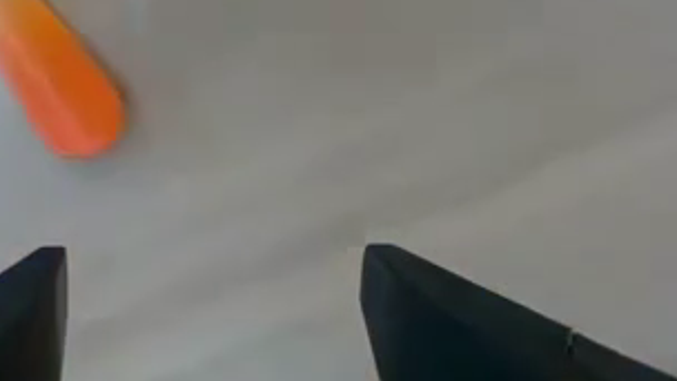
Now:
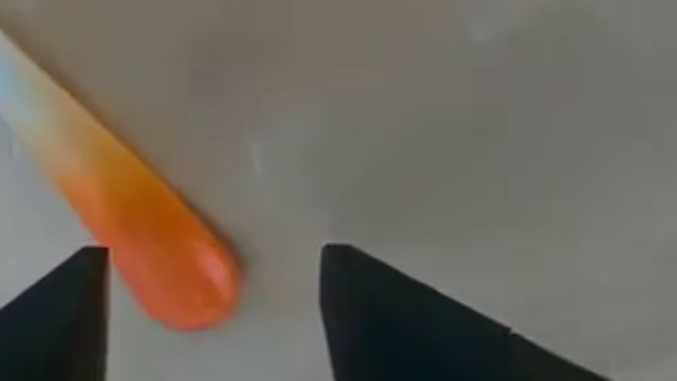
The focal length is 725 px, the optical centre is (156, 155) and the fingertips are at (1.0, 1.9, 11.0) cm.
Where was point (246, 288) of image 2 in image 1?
[130, 119]
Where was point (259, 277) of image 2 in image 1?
[141, 109]
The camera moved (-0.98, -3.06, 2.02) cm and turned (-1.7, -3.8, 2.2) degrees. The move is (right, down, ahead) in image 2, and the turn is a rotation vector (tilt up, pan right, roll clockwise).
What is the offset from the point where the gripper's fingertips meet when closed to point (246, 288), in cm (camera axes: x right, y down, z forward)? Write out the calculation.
Same point in image 1: (130, 119)
Lens distortion: small
Without the rotation = (130, 119) rotated by (1.7, 3.8, -2.2) degrees = (176, 98)
Disparity in y = 98 - 288 = -190 px
Pixels from centre = 98 - 155 = -57 px
Depth = (focal length × move down - pixels from centre × move ahead) / disparity = (725 × (-3.06) - (-57) × 2.02) / (-190) = (-2218.5 - (-115.14)) / (-190) = -2103.36 / (-190) = 11.1 cm
Right of the camera = (x - centre x) × depth / focal length = (246 - 156) × 11.1 / 725 = 1.4 cm
Down from the camera = (y - centre y) × depth / focal length = (288 - 155) × 11.1 / 725 = 2.0 cm
From the fingertips = (right, down, depth) - fingertips = (1.4, 2.0, 11.1) - (1.0, 1.9, 11.0) = (0.4, 0.1, 0.1) cm
Would closing now pinch that exact spot? yes
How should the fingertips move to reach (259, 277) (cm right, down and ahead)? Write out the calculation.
Same point in image 1: (141, 109)
Lens distortion: small
Without the rotation = (141, 109) rotated by (1.7, 3.8, -2.2) degrees = (187, 87)
Disparity in y = 87 - 277 = -190 px
Pixels from centre = 87 - 155 = -68 px
Depth = (focal length × move down - pixels from centre × move ahead) / disparity = (725 × (-3.06) - (-68) × 2.02) / (-190) = (-2218.5 - (-137.36)) / (-190) = -2081.14 / (-190) = 11.0 cm
Right of the camera = (x - centre x) × depth / focal length = (259 - 156) × 11.0 / 725 = 1.6 cm
Down from the camera = (y - centre y) × depth / focal length = (277 - 155) × 11.0 / 725 = 1.9 cm
From the fingertips = (right, down, depth) - fingertips = (1.6, 1.9, 11.0) - (1.0, 1.9, 11.0) = (0.6, 0.0, 0.0) cm
Would closing now pinch that exact spot? yes
